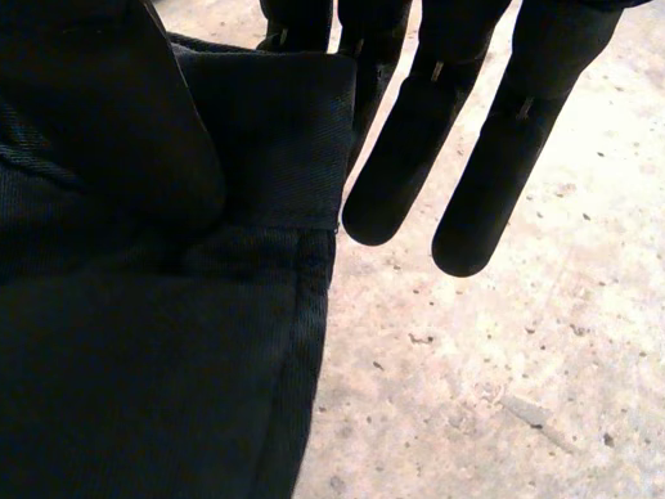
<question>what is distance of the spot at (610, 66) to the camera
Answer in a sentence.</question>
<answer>From where the picture was taken, the spot at (610, 66) is about 82.0 centimetres away.</answer>
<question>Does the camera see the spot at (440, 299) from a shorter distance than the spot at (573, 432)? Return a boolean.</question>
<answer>false</answer>
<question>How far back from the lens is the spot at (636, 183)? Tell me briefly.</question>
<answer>The camera depth at the spot at (636, 183) is 67.4 centimetres.</answer>
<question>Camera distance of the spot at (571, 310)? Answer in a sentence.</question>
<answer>Relative to the camera, the spot at (571, 310) sits at a depth of 55.7 centimetres.</answer>
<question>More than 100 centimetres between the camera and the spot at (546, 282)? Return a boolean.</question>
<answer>false</answer>
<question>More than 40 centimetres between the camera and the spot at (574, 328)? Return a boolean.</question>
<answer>true</answer>
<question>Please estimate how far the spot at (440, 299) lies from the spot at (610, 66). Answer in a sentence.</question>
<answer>The Euclidean distance from the spot at (440, 299) to the spot at (610, 66) measures 53.4 centimetres.</answer>
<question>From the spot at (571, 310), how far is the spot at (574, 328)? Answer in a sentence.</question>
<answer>The segment joining the spot at (571, 310) and the spot at (574, 328) has a length of 2.2 centimetres.</answer>
